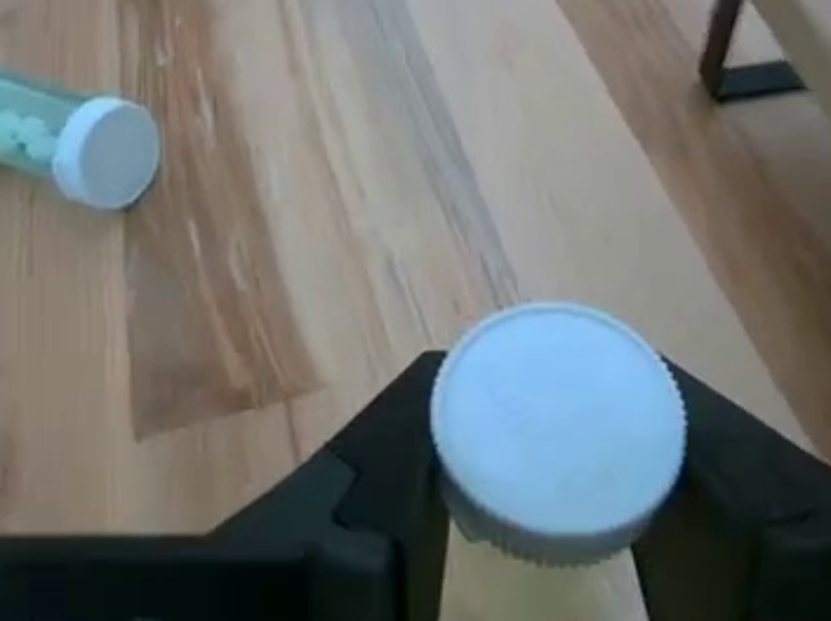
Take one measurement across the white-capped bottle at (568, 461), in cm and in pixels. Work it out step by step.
Real size ≈ 2.3 cm
Edges: (447, 477), (680, 447)
Apparent size = √((680 − 447)² + (477 − 447)²) = 235 px
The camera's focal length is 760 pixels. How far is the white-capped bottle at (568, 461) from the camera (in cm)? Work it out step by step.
Distance = focal length × real size / apparent size = 760 × 2.3 / 235 = 7.4 cm
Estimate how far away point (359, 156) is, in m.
0.20
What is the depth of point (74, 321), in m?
0.17
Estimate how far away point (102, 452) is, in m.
0.16
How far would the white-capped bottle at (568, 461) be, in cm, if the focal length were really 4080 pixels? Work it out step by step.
Distance = focal length × real size / apparent size = 4080 × 2.3 / 235 = 39.9 cm
